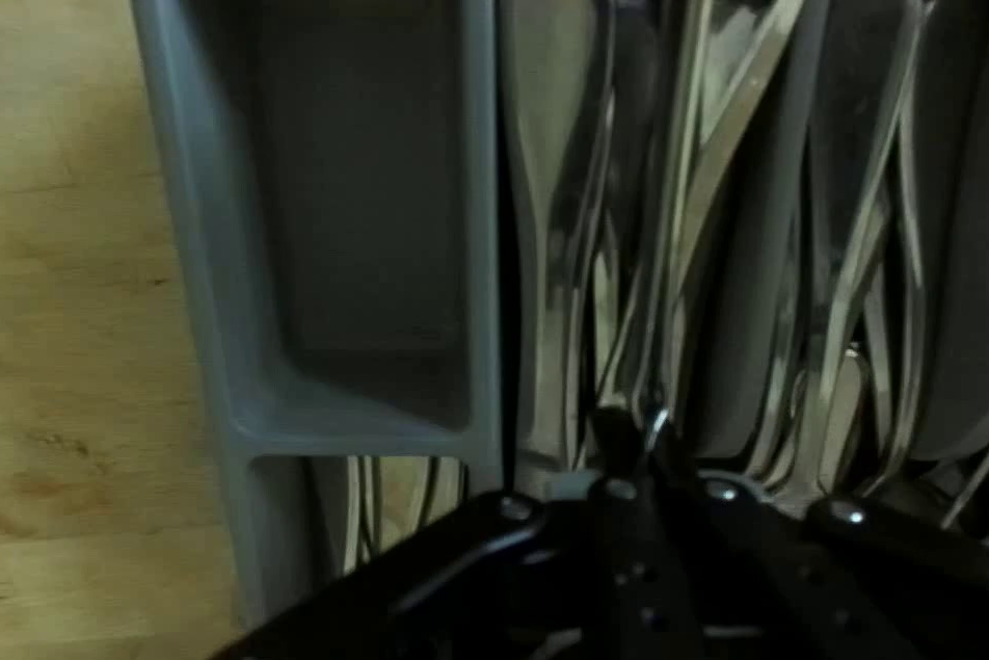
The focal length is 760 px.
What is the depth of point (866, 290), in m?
0.200
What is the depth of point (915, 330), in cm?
20.1
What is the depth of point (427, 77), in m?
0.191
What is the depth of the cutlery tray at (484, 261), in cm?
18.1
